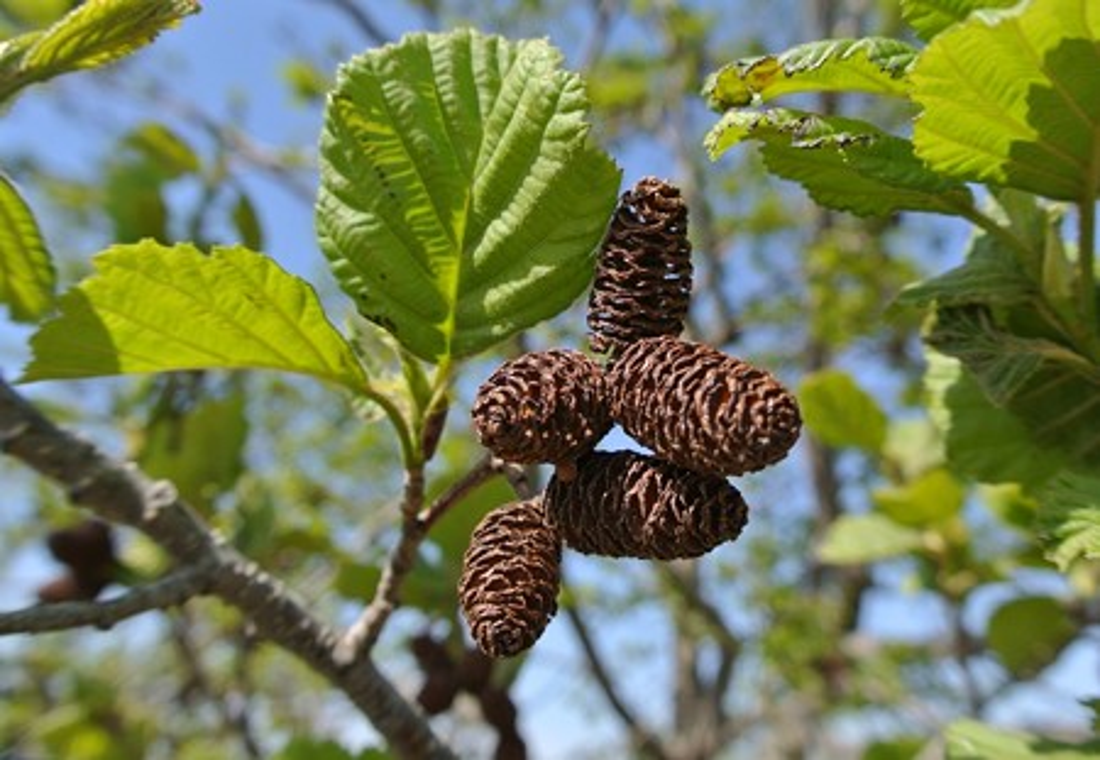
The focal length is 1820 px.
the dark brown cone located at (644, 509) - width (cm): 0.9
lens-to-dark brown cone located at (644, 509) distance (cm): 15.9
the thin twig located at (407, 558) - width (cm): 0.3
the brown cone cluster located at (636, 397) vs the thin twig located at (407, 558) farther: thin twig
